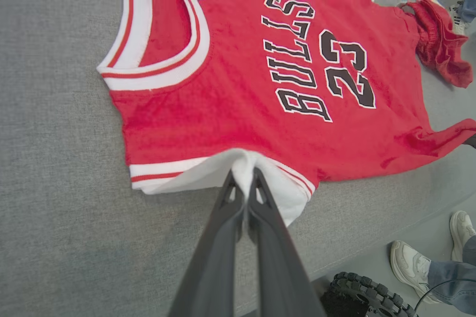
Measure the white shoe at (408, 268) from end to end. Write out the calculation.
Physical span ≈ 10.5 cm
Edge pixels: (399, 280), (420, 254)
Apparent span = √((420 − 399)² + (280 − 254)²) = 33 px
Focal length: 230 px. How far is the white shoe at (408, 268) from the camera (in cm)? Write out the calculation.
Depth = focal length × physical span ÷ apparent span = 230 × 10.5 ÷ 33 = 73.2 cm
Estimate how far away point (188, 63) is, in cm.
18.6
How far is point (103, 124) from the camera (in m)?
0.156
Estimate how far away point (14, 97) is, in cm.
13.7
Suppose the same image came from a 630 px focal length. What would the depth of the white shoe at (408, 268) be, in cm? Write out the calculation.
Depth = focal length × physical span ÷ apparent span = 630 × 10.5 ÷ 33 = 200.5 cm
